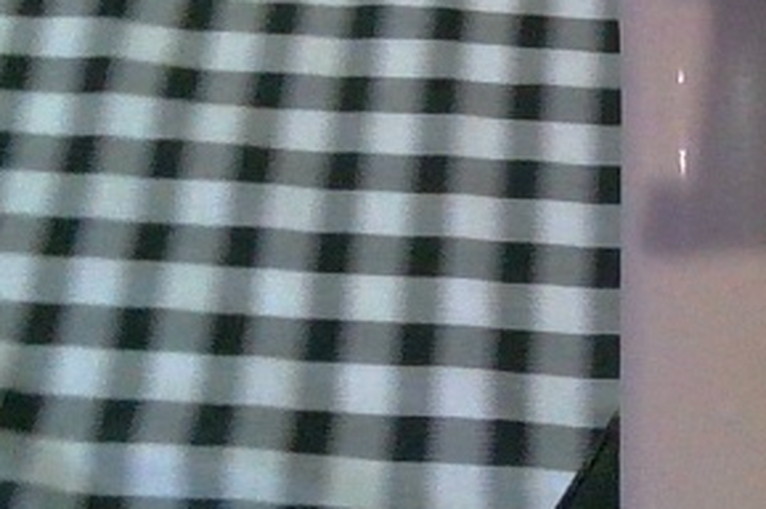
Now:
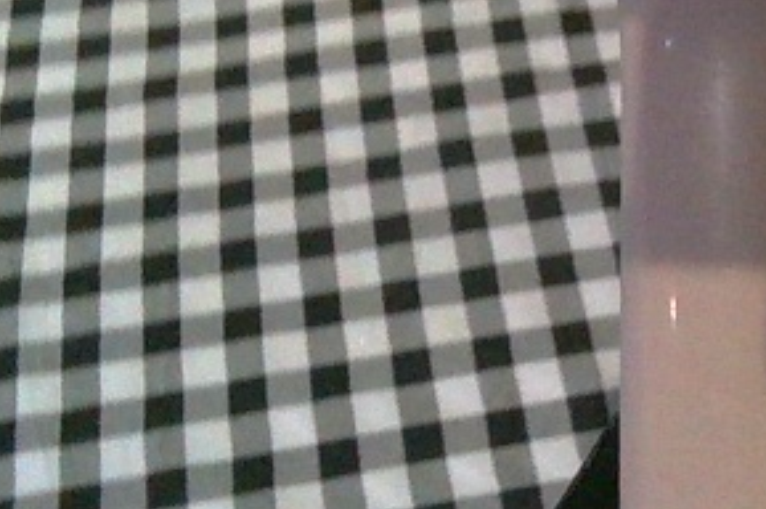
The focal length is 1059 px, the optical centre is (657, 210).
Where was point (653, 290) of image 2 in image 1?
moved
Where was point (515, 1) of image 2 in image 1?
out of view
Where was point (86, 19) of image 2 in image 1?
out of view
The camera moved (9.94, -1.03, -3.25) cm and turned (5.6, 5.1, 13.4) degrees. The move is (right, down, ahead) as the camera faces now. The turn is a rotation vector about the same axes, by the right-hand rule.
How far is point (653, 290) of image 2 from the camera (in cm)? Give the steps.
In image 1: it moved, so can't triangulate
Depth by eye ≈ 7.8 cm
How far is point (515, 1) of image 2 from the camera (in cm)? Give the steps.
In image 1: out of view, so can't triangulate
Depth by eye ≈ 33.1 cm
